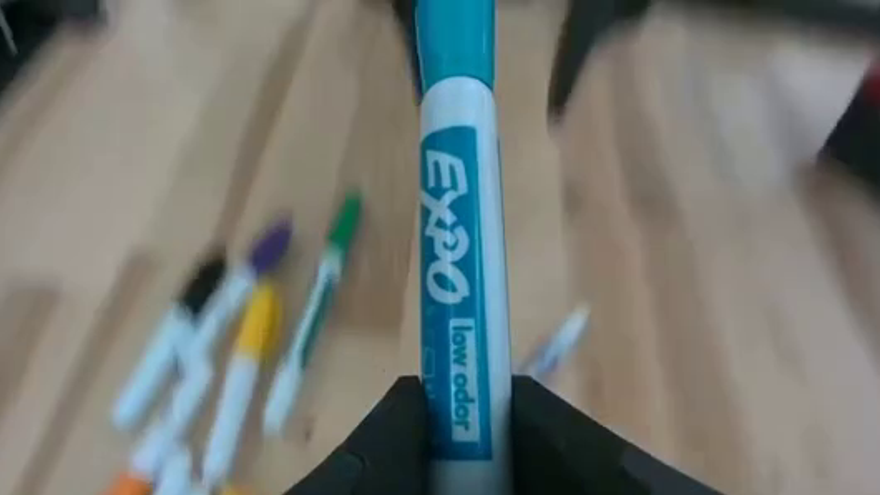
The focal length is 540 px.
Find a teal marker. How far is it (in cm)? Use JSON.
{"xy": [455, 249], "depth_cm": 10.7}
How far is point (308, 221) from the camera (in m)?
0.286
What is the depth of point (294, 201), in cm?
29.2
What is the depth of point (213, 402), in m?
0.223
